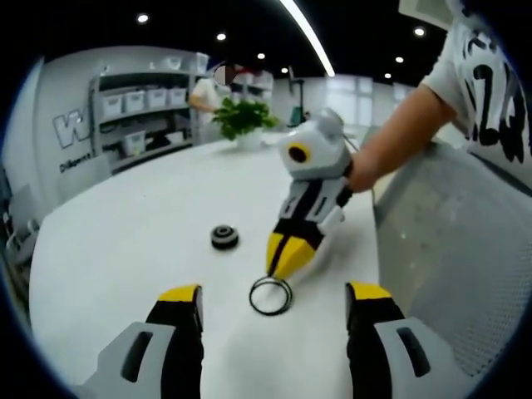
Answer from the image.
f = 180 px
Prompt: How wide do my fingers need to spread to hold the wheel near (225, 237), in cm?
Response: Something like 4.1cm.

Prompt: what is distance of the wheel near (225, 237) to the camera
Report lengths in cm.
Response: Its depth is about 24.4cm.

